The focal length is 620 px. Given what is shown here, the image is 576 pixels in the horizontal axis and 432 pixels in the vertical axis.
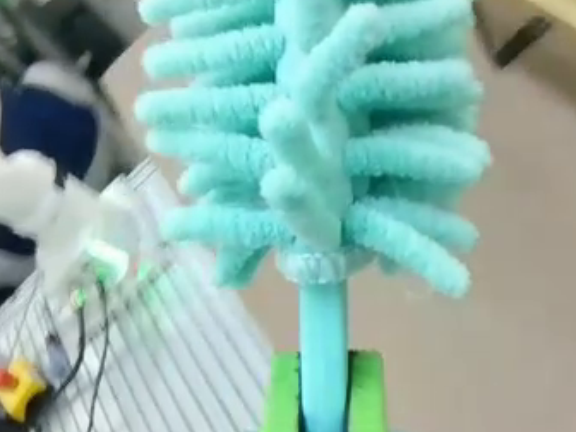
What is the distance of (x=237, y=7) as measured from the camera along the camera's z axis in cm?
10.9

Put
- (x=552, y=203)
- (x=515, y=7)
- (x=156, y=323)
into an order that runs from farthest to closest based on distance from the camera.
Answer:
(x=156, y=323)
(x=515, y=7)
(x=552, y=203)

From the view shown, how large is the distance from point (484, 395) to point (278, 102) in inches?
19.72

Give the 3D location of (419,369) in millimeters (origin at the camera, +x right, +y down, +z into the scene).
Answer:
(125, 146, 570)

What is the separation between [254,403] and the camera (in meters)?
0.795

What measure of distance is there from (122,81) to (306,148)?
101.0 centimetres

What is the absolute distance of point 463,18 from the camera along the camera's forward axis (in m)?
0.106

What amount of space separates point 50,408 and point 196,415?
0.307 metres

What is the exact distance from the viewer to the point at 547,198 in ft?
1.909

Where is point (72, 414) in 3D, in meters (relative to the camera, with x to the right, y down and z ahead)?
(-0.352, 0.321, 0.934)

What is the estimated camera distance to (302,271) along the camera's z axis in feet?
0.364

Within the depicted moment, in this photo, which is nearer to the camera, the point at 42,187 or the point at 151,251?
the point at 42,187

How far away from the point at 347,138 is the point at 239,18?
3.0cm

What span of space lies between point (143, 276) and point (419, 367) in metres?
0.556

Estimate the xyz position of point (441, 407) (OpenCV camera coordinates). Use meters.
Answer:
(0.142, 0.176, 0.542)

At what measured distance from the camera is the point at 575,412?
1.577ft

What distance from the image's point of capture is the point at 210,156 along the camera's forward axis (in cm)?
11.2

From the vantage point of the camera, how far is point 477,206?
617 millimetres

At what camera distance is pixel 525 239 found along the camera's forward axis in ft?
1.889

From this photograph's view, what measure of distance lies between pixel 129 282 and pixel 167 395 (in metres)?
0.214

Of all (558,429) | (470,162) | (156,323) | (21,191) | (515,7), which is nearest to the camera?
(470,162)

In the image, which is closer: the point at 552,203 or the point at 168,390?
the point at 552,203

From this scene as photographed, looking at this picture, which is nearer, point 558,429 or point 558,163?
point 558,429
